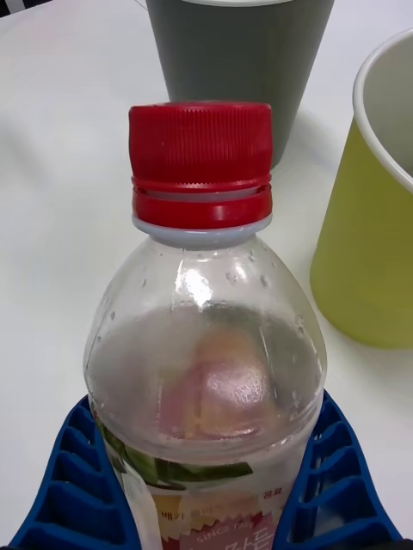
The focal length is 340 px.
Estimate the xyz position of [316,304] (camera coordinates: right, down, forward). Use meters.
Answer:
(0.128, 0.031, 0.384)

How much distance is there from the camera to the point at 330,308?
13.81 inches

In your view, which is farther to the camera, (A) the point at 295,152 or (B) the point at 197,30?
(A) the point at 295,152

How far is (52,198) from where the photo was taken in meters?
0.46

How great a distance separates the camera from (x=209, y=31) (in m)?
0.29

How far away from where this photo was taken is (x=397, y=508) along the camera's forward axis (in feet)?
0.95

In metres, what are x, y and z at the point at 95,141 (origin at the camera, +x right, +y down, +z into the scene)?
(-0.166, -0.212, 0.522)

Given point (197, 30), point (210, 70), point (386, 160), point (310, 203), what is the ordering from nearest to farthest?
point (386, 160)
point (197, 30)
point (210, 70)
point (310, 203)

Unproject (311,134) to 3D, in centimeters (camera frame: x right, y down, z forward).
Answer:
(16.4, -21.8, 51.1)

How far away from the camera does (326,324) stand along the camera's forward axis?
1.219 ft

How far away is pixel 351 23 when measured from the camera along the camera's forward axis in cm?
63.7

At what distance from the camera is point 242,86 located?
0.33 meters

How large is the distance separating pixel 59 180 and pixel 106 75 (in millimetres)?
262

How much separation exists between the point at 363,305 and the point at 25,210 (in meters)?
0.42

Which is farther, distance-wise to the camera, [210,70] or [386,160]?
[210,70]

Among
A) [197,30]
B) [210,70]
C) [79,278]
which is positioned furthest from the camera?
[79,278]

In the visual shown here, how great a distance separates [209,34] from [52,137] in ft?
1.11

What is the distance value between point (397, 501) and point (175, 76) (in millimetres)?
458

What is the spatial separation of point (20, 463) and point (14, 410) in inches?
1.92

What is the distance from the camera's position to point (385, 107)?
272 millimetres

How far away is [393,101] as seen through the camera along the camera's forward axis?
0.895ft

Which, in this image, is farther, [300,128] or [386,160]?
[300,128]

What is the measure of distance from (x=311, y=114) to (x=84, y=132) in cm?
35.9
